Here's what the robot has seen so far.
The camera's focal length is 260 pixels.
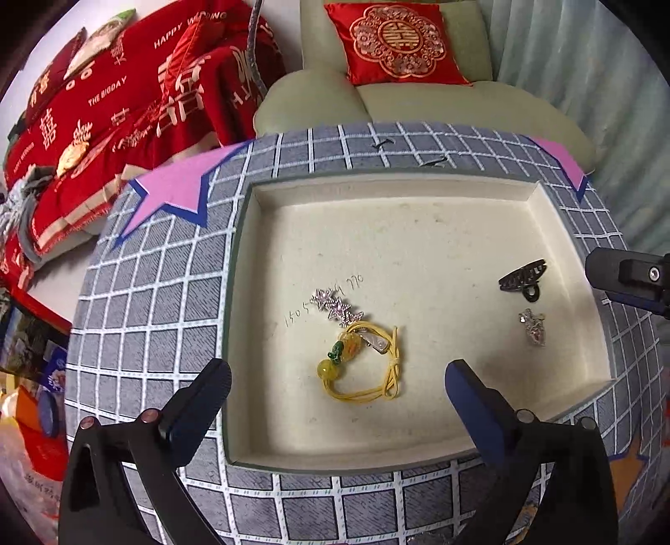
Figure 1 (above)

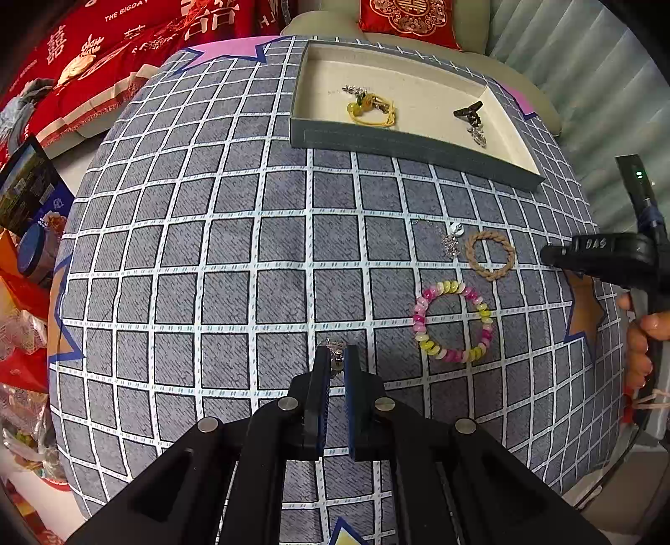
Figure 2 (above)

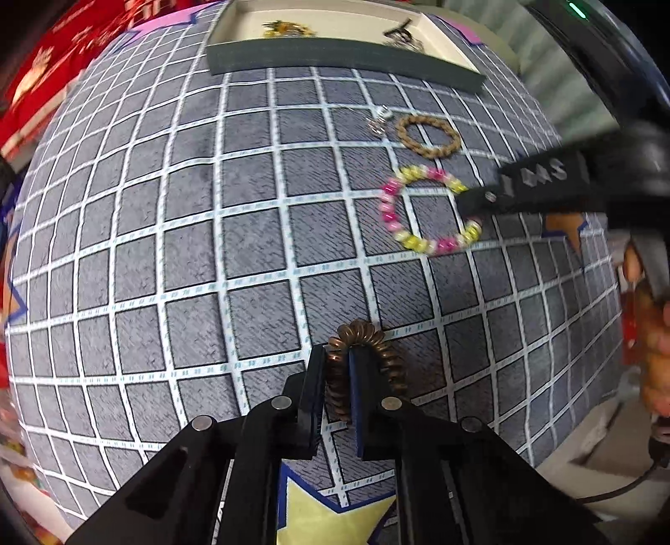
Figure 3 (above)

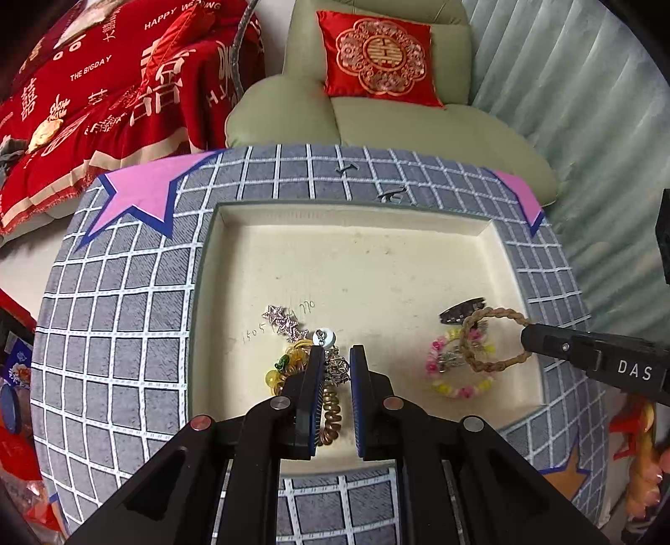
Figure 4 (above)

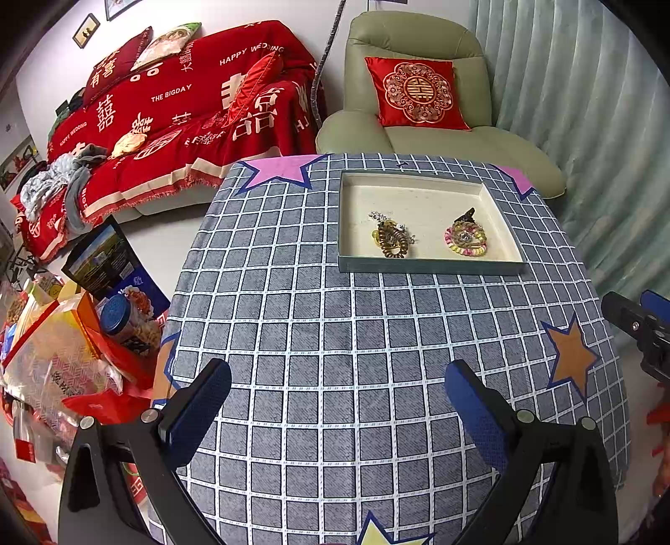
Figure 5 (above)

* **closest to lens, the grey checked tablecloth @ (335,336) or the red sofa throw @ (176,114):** grey checked tablecloth
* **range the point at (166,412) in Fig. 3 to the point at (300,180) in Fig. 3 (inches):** 6.7
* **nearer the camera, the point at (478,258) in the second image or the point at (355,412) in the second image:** point at (355,412) in the second image
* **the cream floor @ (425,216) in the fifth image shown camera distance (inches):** 16.1
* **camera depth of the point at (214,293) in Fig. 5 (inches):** 13.4
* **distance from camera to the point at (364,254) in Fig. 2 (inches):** 7.3
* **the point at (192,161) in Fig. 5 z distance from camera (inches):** 33.9
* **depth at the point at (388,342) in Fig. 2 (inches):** 6.7
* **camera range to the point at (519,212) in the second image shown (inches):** 9.0
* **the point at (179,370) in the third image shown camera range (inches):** 4.9
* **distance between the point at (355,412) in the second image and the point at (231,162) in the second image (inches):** 8.5
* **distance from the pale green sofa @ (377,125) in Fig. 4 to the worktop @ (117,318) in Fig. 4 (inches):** 25.6
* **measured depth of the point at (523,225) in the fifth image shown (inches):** 16.3
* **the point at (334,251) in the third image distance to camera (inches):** 6.1
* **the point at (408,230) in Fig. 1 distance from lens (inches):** 8.1
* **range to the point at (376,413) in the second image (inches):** 2.7
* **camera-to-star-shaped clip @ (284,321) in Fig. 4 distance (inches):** 7.7
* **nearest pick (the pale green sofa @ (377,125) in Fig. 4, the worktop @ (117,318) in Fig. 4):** worktop
